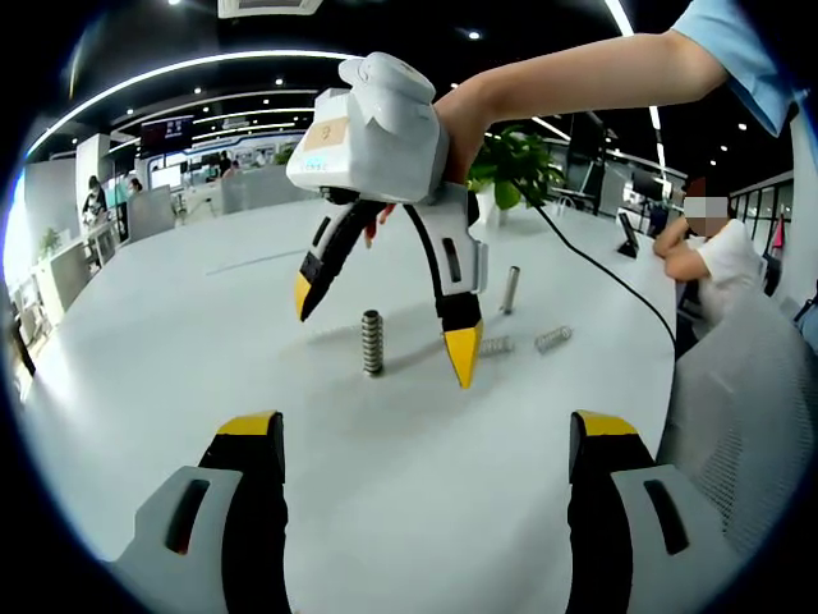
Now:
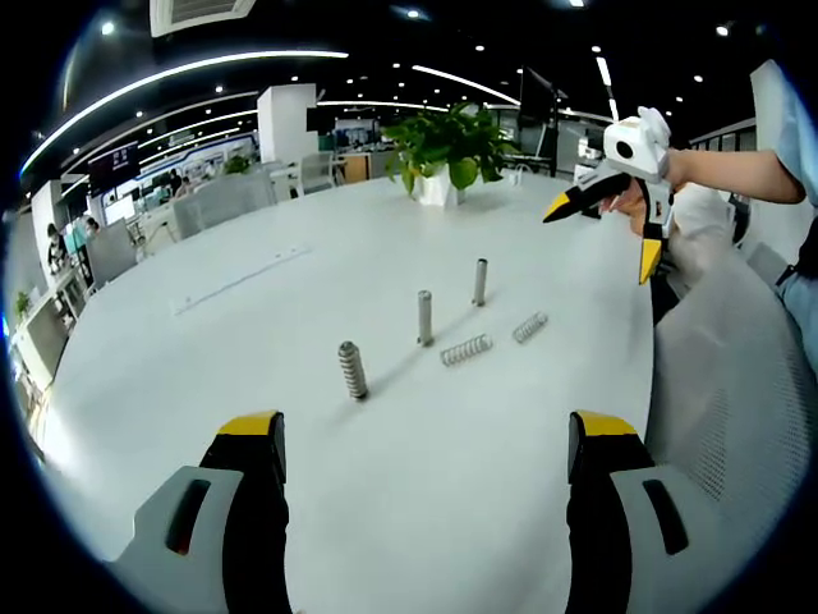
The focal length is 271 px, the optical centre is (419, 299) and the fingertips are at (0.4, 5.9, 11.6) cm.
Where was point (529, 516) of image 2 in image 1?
[529, 514]
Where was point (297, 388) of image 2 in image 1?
[312, 355]
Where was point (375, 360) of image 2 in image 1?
[396, 342]
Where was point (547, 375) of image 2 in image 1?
[564, 387]
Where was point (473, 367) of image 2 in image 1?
[492, 366]
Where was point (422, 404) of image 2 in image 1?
[435, 390]
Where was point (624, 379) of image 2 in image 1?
[640, 398]
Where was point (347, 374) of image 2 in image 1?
[366, 343]
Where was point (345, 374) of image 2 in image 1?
[364, 343]
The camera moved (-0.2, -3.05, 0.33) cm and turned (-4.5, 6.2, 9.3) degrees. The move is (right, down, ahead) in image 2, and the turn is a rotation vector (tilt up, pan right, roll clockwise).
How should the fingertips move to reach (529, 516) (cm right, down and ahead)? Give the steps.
In image 1: (529, 514)
Lens distortion: too large to triangulate
Estimated depth ≈ 12.1 cm
Right of the camera ≈ 7.1 cm
Down from the camera ≈ 13.9 cm
From the fingertips = (right, down, depth) - fingertips = (7.1, 13.9, 12.1) - (0.4, 5.9, 11.6) = (6.7, 8.0, 0.5) cm
Would the fingertips close on that exact spot? no
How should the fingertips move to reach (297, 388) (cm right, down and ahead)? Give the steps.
In image 1: (312, 355)
Lens distortion: too large to triangulate
Estimated depth ≈ 21.9 cm
Right of the camera ≈ -11.1 cm
Down from the camera ≈ 8.1 cm
From the fingertips = (right, down, depth) - fingertips = (-11.1, 8.1, 21.9) - (0.4, 5.9, 11.6) = (-11.5, 2.2, 10.3) cm
Would the fingertips close on that exact spot? no
